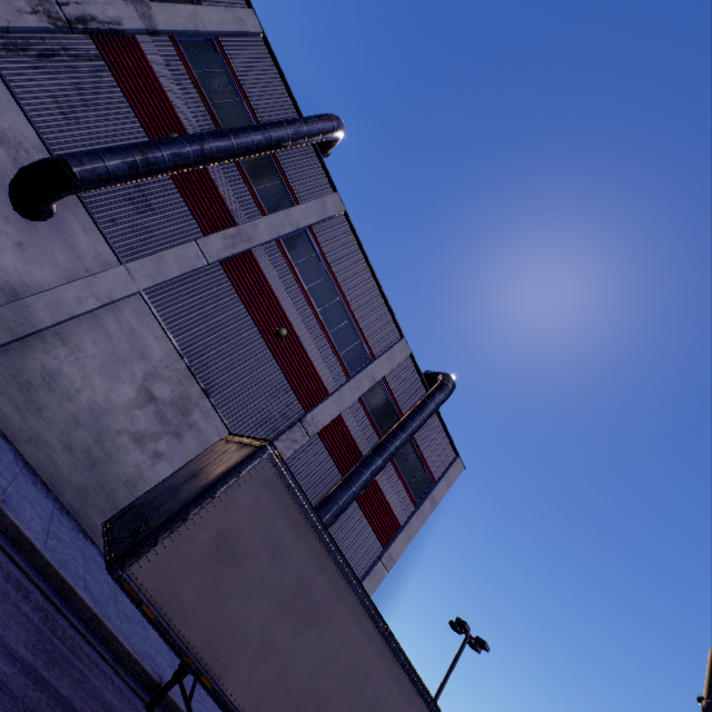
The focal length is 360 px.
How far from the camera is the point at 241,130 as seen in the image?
12.7 m

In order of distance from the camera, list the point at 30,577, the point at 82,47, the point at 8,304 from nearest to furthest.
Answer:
the point at 30,577
the point at 8,304
the point at 82,47

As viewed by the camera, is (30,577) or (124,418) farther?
(124,418)

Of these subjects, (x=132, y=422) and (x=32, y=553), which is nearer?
(x=32, y=553)

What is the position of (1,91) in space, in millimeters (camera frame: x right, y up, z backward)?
(-10202, 7607, -10250)

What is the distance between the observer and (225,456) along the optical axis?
22.9 feet

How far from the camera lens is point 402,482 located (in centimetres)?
1842

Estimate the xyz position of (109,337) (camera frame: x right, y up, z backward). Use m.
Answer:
(-7.84, 0.58, -11.32)

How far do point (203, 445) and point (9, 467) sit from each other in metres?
5.27

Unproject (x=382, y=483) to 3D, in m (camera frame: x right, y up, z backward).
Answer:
(1.29, -6.30, -17.61)

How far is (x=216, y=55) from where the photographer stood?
14406 millimetres

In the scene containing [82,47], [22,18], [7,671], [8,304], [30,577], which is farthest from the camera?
[82,47]

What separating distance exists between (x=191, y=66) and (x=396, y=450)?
17539mm

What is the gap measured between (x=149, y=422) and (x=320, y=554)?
8.08 meters

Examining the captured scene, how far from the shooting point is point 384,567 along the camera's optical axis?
55.8ft

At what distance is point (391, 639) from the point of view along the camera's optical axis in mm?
7598

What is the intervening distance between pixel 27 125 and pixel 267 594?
1436 centimetres

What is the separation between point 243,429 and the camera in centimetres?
1365

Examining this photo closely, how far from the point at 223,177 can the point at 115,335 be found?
732cm

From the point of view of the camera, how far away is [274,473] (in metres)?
6.46

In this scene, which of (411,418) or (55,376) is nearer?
(55,376)

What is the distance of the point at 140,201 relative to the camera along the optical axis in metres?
12.2

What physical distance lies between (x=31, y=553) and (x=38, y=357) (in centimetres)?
613
